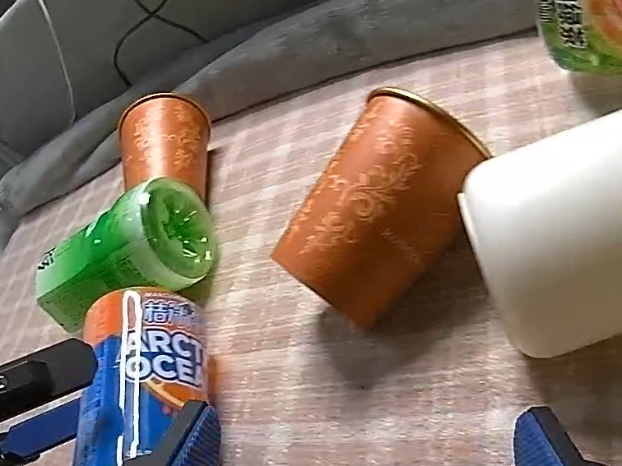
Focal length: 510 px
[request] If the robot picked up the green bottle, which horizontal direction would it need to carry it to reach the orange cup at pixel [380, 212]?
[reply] Right.
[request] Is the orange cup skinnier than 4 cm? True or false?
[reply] False.
